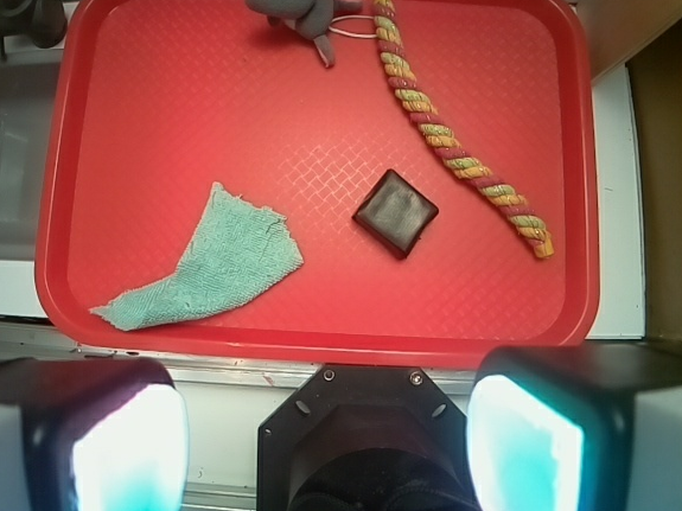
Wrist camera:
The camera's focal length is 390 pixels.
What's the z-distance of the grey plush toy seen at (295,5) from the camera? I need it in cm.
28.7 cm
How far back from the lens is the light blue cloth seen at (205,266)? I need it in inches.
12.1 in
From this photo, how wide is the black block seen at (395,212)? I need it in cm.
4.9 cm
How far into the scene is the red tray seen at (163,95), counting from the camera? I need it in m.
0.328 m
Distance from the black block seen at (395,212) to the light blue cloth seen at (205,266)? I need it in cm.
15.3 cm
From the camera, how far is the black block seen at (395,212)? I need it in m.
0.296 m
